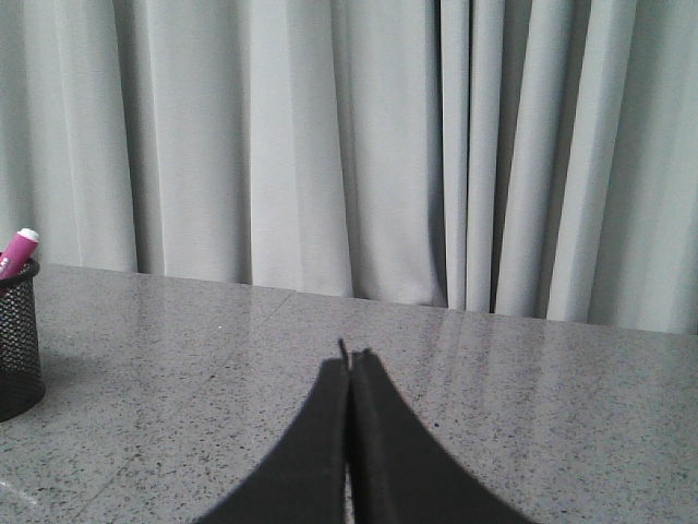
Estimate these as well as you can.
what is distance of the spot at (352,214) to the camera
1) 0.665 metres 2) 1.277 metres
1
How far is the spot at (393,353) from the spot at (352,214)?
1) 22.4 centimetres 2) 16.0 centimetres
1
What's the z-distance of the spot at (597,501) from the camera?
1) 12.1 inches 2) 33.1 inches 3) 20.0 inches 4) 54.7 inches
1
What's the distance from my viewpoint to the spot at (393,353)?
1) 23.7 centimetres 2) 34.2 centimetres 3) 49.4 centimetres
3
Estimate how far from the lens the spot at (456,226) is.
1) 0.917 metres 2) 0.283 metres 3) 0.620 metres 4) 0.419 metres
3
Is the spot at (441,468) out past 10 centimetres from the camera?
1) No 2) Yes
1
